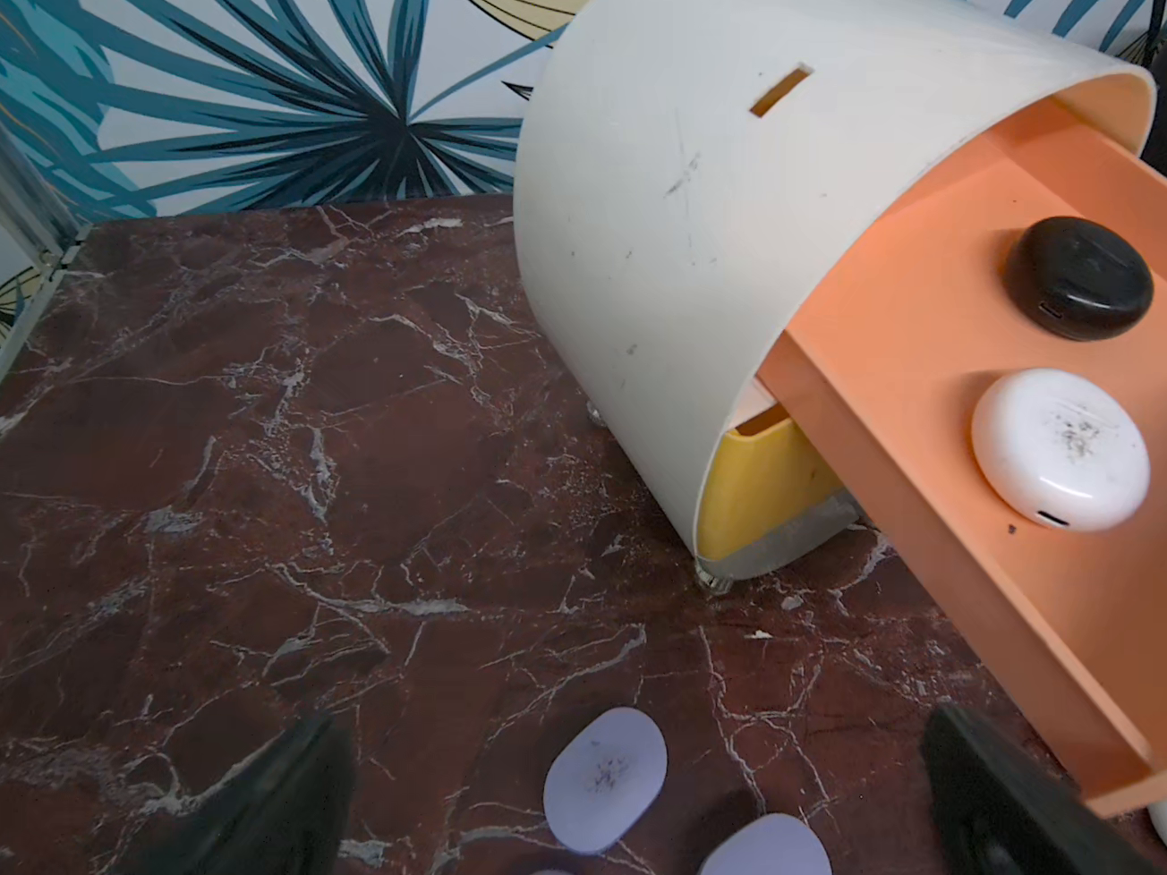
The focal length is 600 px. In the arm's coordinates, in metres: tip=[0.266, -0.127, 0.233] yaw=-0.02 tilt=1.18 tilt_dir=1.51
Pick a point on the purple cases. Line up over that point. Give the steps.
Purple cases: at (605, 778)
Spot straight below the gripper: (592, 866)
Error right in the image ≈ 0.004 m
Error up in the image ≈ 0.027 m
Image right, in the arm's axes = (cos(yaw), sin(yaw)) = (cos(-0.02), sin(-0.02)) = (1.000, -0.020)
Image up, in the arm's axes = (-sin(yaw), cos(yaw)) = (0.020, 1.000)
Move = error right × image right + error up × image up = 0.004 × (1.000, -0.020) + 0.027 × (0.020, 1.000) = (0.005, 0.027) m
Target = tip + move = (0.266, -0.127) + (0.005, 0.027) = (0.271, -0.100) m
Distance to move = √(0.005² + 0.027²) = 0.027 m
Lined up before moving (within 0.02 m)? 0.027 ≥ 0.02, so no
